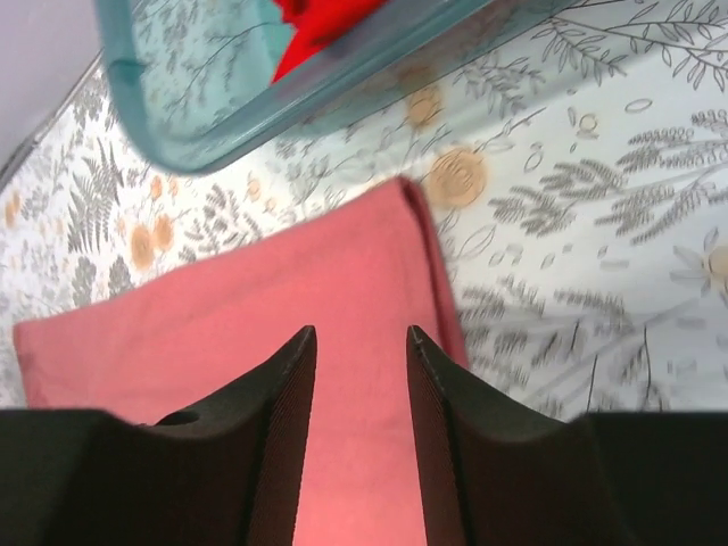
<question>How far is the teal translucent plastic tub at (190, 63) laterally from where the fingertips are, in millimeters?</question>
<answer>left 127 millimeters</answer>
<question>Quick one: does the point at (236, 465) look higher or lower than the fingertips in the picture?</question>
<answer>lower</answer>
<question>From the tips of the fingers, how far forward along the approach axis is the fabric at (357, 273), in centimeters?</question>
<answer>7.4 centimeters</answer>
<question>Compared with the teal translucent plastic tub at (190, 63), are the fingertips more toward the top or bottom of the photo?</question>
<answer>bottom</answer>
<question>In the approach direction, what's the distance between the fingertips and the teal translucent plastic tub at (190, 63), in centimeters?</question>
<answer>24.7 centimeters</answer>
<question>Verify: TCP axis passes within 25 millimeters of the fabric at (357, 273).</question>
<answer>no</answer>
